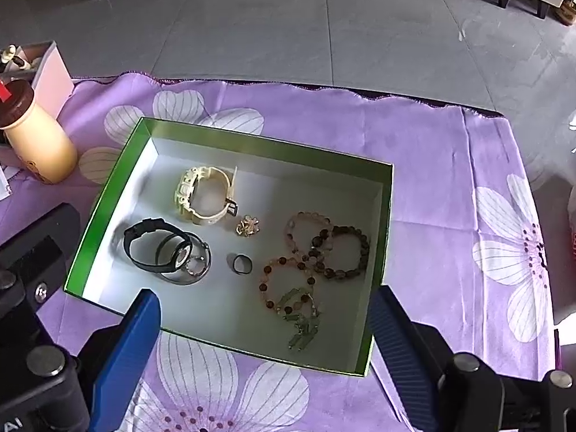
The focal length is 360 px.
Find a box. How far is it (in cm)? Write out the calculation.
Pixel: (266, 151)
Edges: (212, 344), (258, 135)
Apparent span = sqrt((258 - 212)^2 + (344 - 135)^2) = 214 px
True span ≈ 21.4 cm
Distance from the camera = focal length * true span / apparent span = 360 * 21.4 / 214 = 36.0 cm
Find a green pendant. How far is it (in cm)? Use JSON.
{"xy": [302, 329], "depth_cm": 33.1}
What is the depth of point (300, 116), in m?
0.456
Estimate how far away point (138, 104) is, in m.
0.472
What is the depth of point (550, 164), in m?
0.947
